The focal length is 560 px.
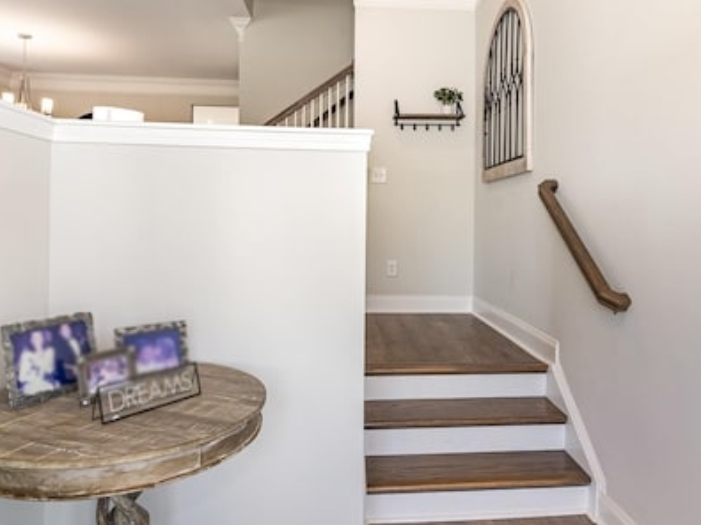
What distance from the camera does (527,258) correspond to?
9.40 feet

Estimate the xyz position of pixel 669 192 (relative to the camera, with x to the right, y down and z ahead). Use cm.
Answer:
(97, -21, 162)

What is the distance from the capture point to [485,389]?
2.63 meters

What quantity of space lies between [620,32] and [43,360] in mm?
2073

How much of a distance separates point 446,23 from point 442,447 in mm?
2910

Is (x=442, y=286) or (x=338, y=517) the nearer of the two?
(x=338, y=517)

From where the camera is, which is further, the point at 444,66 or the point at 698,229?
the point at 444,66

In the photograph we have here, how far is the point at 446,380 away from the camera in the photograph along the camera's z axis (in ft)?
8.61

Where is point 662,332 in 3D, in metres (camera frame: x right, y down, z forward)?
(0.97, 0.22, 1.68)

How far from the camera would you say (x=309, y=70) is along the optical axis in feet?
14.9

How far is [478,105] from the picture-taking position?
12.6 feet

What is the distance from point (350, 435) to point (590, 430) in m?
0.99

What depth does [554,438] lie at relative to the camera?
2.39m

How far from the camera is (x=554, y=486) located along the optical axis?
85.2 inches

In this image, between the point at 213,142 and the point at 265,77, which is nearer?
the point at 213,142

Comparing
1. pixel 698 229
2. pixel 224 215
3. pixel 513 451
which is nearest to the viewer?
pixel 698 229

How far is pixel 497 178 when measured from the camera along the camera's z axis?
330 centimetres

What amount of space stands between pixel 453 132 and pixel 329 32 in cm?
140

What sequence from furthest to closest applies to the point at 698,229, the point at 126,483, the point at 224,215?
the point at 224,215
the point at 698,229
the point at 126,483

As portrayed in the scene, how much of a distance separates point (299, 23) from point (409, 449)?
3463mm

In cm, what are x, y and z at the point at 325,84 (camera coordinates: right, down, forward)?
(-17, -131, 402)

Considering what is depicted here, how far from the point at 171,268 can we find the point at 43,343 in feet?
1.35

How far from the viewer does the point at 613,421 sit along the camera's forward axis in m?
2.00
